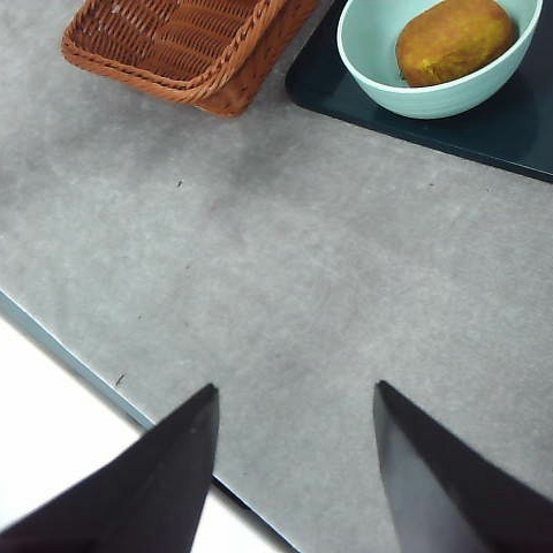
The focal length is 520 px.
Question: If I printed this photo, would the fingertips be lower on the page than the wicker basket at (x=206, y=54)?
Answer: Yes.

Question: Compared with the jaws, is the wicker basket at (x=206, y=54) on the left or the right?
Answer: The wicker basket at (x=206, y=54)? left.

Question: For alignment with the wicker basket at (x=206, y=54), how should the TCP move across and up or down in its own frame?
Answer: The gripper should go 3.0 in left and 3.4 in up.

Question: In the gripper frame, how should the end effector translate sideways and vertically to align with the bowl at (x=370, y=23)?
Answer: Aligning the claw with the bowl at (x=370, y=23) in the gripper's own frame takes 2.0 in right and 4.1 in up.

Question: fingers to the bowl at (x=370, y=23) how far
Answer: roughly 12.1 in

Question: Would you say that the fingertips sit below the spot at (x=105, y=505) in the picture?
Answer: No.

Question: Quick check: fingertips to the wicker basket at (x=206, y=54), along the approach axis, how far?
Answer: 15.3 in ahead.

